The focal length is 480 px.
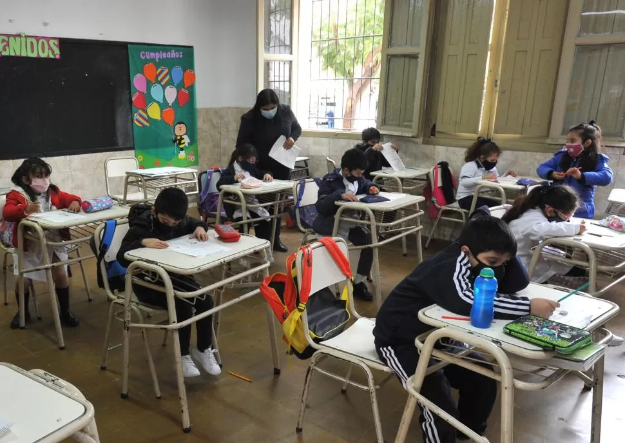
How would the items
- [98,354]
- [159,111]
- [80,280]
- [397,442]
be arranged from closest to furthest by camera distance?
[397,442] < [98,354] < [80,280] < [159,111]

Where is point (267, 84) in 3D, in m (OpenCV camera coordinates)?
(-0.60, -1.85, 6.52)

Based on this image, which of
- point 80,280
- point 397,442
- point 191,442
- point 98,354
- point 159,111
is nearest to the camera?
point 397,442

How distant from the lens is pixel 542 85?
176 inches

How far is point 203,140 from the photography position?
6.55 metres

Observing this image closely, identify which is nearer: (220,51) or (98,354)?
(98,354)

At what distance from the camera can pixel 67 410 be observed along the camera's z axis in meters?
1.08

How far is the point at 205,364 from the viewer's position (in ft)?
8.26

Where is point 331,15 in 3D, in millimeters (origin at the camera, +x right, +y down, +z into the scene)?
(242, -2618, 6172)

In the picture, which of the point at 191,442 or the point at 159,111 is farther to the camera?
the point at 159,111

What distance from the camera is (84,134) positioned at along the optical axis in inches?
207

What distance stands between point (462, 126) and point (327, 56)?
2.28 metres

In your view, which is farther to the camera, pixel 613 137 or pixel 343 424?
pixel 613 137

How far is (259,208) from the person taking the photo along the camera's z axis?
13.1 ft

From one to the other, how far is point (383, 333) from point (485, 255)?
49cm

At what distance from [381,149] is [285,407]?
11.0 feet

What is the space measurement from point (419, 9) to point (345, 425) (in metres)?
4.22

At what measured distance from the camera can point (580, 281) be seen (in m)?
2.91

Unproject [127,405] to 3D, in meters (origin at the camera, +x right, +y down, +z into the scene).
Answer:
(-0.88, 0.88, 2.32)

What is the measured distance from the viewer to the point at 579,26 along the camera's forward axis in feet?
13.6

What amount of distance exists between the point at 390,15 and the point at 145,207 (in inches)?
148

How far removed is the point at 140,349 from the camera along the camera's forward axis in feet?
9.34

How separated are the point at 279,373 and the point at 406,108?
3485 mm
